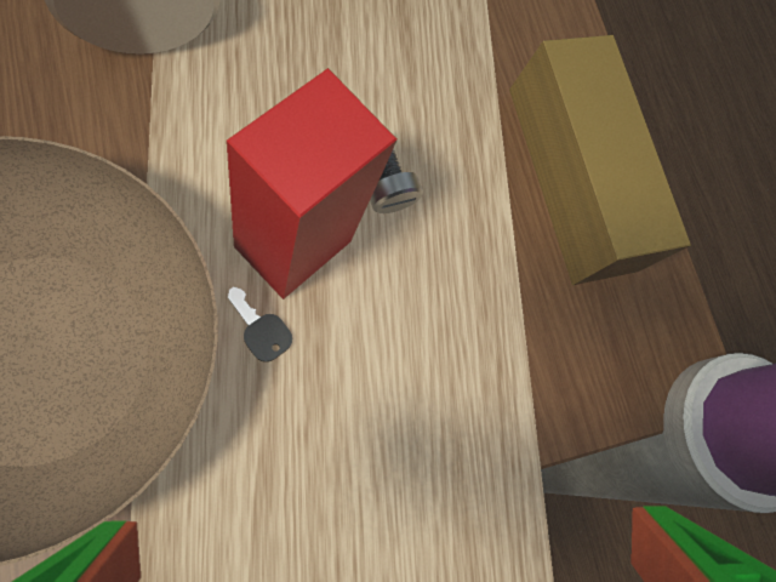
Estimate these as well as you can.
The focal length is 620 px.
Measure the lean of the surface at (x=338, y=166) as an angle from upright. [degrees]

90

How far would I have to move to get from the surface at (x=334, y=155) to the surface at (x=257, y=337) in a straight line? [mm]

129

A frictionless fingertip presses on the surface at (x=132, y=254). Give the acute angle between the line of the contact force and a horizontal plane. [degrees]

44

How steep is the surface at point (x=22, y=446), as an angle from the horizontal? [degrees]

0

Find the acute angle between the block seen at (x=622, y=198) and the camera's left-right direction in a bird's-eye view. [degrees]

76

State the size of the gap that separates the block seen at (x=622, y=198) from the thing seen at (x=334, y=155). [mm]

128

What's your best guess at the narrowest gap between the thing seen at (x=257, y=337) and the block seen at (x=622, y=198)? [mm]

172

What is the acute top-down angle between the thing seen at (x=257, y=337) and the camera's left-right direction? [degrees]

51

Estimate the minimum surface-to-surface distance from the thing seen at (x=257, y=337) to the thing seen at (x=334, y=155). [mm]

9

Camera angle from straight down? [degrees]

20

